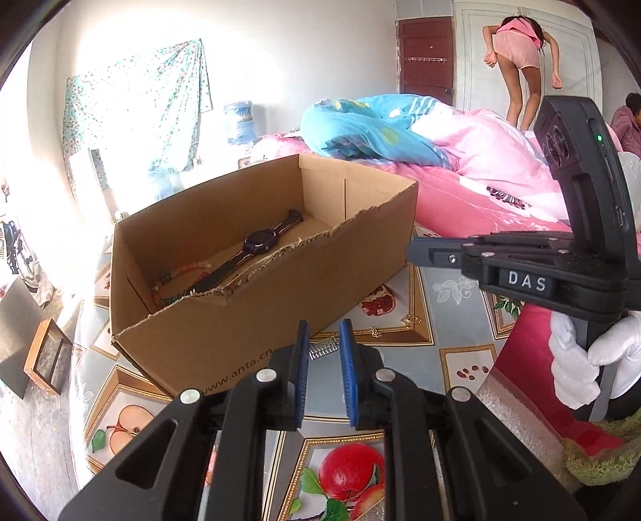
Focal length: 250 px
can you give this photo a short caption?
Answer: a gripper reaching toward a box in a bedroom
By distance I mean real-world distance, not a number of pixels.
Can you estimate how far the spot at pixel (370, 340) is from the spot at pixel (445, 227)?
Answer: About 9.3 inches
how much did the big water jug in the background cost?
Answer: i can't tell its price from a photo.
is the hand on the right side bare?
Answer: no, it's gloved
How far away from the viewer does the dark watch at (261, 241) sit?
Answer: About 13.2 inches
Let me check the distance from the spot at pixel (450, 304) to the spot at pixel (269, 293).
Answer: About 7.9 inches
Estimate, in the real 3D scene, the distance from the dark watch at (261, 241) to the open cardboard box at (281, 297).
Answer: About 7.2 inches
